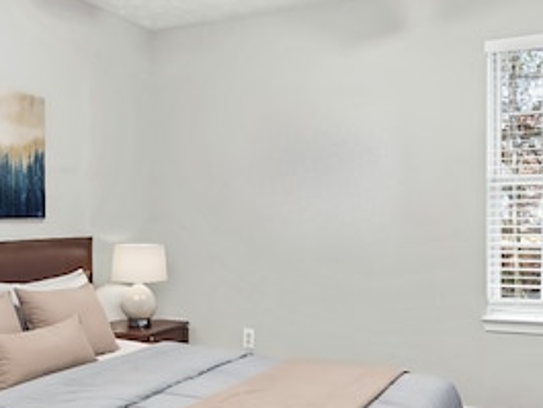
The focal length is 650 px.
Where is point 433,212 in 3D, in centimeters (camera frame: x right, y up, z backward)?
(104, -6, -414)

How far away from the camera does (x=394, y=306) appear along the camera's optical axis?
13.9 ft

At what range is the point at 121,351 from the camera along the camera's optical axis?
3.62 meters

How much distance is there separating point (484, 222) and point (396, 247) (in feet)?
1.91

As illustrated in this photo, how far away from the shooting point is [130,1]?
4.51 m

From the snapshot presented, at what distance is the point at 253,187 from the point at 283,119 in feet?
1.76

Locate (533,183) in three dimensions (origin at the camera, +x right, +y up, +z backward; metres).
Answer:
(1.59, 0.12, -3.93)

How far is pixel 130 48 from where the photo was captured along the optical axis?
4.93 m

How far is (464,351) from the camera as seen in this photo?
4018 millimetres

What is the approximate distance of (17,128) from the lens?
155 inches

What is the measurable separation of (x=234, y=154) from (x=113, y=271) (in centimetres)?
122

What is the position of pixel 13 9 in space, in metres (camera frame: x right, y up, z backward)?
(-1.50, 1.13, -3.96)

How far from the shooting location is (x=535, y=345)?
12.5ft

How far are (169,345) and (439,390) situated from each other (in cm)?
153

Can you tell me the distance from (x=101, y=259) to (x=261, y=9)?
81.7 inches

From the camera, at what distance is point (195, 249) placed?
5.01 meters

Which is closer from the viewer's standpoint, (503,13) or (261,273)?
(503,13)

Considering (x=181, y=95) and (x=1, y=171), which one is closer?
(x=1, y=171)

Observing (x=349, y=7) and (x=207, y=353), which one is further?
(x=349, y=7)

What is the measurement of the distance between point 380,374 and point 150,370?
1.09 meters

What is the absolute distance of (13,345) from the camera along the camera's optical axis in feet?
9.56
